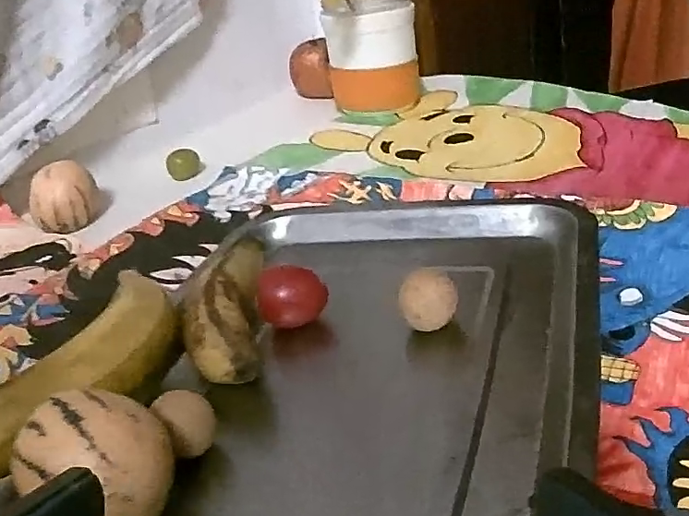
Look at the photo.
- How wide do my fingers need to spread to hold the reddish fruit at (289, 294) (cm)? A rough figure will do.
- 3 centimetres
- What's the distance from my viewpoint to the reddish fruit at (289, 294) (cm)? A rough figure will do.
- 31 centimetres
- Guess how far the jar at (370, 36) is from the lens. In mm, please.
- 541 millimetres
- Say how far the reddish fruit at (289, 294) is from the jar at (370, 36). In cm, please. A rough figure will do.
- 33 centimetres
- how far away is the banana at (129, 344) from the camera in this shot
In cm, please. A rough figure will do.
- 26 centimetres
